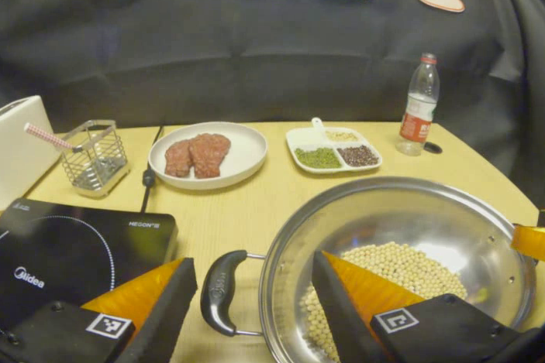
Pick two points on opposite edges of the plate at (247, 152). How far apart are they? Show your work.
Actual size ≈ 21.7 cm
Opposite edges: (149, 161), (267, 150)
Size in pixels = √((267 − 149)² + (161 − 150)²) = 119 px
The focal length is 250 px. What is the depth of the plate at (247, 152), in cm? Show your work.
Depth = focal length × actual size / size in pixels = 250 × 21.7 / 119 = 45.6 cm
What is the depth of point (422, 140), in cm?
39.8
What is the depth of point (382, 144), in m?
0.469
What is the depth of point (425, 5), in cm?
39.8
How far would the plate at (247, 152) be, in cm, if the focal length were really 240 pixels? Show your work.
Depth = focal length × actual size / size in pixels = 240 × 21.7 / 119 = 43.8 cm
